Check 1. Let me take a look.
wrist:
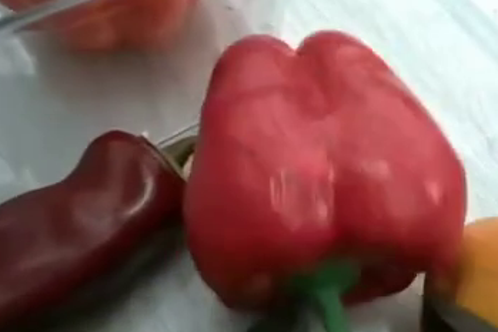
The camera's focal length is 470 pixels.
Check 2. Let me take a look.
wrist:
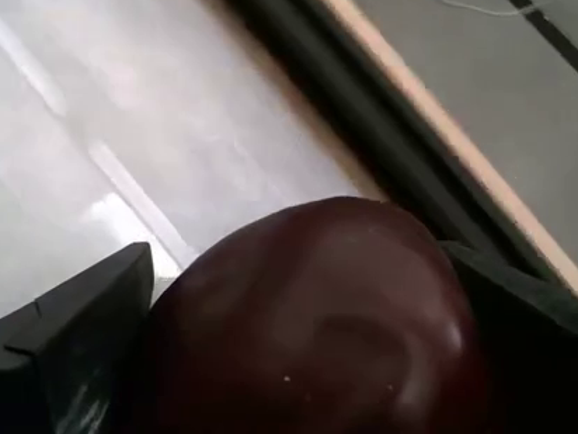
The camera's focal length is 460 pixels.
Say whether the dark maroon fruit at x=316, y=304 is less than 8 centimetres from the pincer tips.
yes
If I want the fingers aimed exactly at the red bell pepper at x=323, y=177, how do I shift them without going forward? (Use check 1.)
left by 0.9 centimetres, up by 3.3 centimetres
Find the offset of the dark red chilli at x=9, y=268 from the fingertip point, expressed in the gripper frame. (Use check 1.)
left by 8.6 centimetres, up by 0.8 centimetres, forward by 0.7 centimetres
